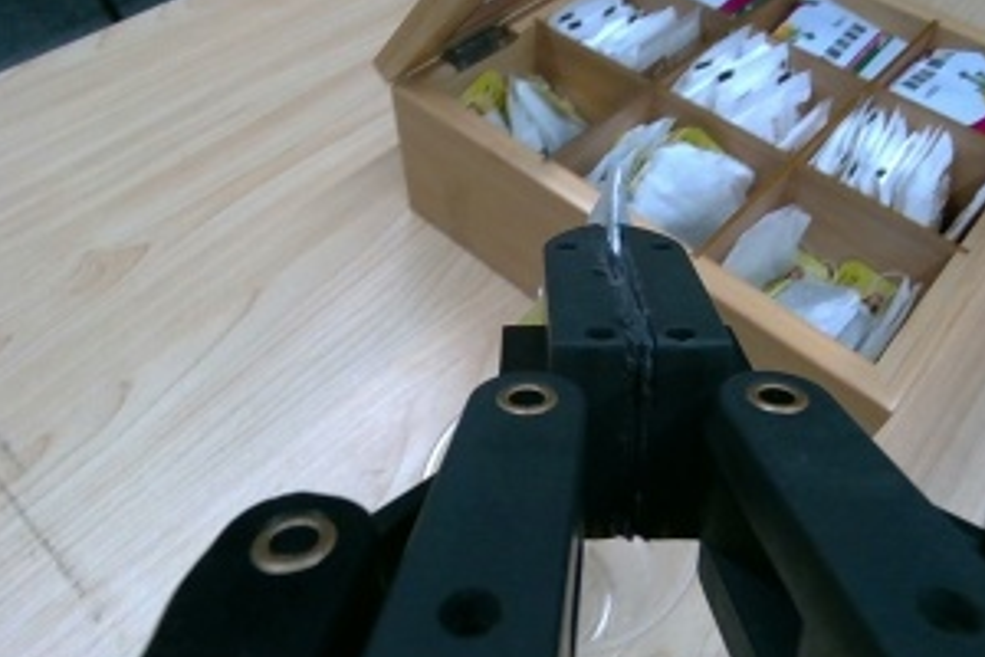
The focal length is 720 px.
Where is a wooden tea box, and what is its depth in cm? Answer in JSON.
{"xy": [894, 60], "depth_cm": 32.5}
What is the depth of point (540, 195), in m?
0.272
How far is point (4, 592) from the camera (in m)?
0.242
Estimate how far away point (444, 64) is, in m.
0.309
